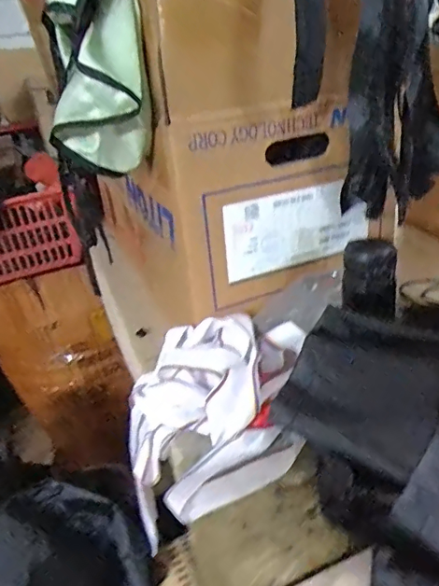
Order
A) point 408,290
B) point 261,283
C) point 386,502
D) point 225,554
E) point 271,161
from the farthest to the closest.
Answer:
point 408,290
point 261,283
point 271,161
point 225,554
point 386,502

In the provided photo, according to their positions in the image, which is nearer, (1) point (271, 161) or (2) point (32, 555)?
(1) point (271, 161)

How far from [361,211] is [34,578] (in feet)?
2.08

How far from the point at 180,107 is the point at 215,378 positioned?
28.9 centimetres

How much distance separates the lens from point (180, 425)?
598 mm

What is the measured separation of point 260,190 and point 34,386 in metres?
0.88

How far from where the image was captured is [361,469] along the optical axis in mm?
429

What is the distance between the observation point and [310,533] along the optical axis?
463mm

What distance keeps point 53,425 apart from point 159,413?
0.88 metres

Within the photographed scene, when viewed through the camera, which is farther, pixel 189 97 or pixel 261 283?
pixel 261 283

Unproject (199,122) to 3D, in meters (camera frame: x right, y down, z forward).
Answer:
(-0.020, -0.176, 0.537)

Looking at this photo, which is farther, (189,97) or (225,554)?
(189,97)

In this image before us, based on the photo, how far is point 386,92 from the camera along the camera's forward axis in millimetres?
553

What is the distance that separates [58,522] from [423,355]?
541 millimetres

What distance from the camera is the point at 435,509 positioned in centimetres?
40.6

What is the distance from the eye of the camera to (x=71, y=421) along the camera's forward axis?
4.514ft

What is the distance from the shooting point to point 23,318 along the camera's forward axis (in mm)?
1208

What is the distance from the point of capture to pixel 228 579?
43.8 centimetres

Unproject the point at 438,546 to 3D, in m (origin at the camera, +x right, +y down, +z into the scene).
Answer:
(0.161, 0.186, 0.378)

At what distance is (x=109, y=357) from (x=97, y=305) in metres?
0.16

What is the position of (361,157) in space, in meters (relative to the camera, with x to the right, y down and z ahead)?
(0.164, -0.158, 0.593)

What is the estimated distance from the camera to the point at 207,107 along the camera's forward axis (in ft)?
1.75

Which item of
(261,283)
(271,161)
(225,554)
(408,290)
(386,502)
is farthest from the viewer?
(408,290)
